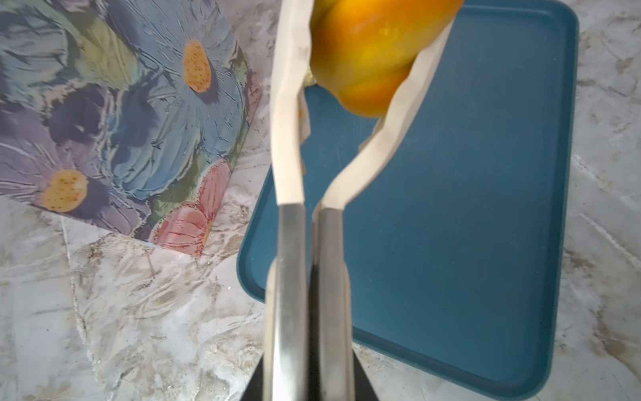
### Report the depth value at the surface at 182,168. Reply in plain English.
The camera is 0.231m from the surface at 182,168.

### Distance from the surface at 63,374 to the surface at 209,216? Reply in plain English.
It comes to 0.216m.

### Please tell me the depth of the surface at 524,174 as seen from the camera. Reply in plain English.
It's roughly 0.258m from the lens.

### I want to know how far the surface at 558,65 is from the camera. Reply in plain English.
Around 0.291m.

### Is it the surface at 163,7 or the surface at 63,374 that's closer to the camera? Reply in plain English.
The surface at 163,7, I think.

